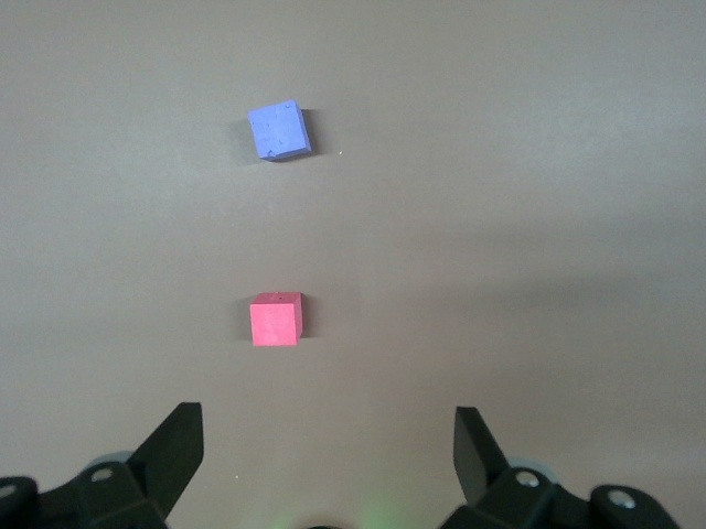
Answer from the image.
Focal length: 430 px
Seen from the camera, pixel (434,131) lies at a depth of 582 mm.
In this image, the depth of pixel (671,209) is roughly 596 mm.
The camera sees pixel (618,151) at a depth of 583 mm.
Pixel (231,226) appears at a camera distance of 609 mm.
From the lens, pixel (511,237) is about 606 mm away.
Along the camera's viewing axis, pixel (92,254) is 618 mm out.
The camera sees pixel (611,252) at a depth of 608 mm.
